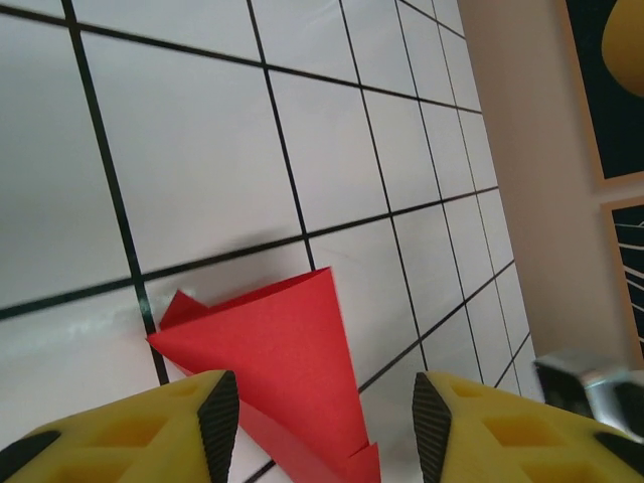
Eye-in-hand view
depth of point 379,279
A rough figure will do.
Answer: ~0.28 m.
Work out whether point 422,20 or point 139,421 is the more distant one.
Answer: Point 422,20.
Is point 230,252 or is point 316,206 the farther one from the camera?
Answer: Point 316,206.
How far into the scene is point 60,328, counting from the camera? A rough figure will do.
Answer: ~0.13 m.
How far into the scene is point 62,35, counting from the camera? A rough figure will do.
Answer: ~0.15 m.
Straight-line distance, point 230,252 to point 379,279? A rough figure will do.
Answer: ~0.13 m.
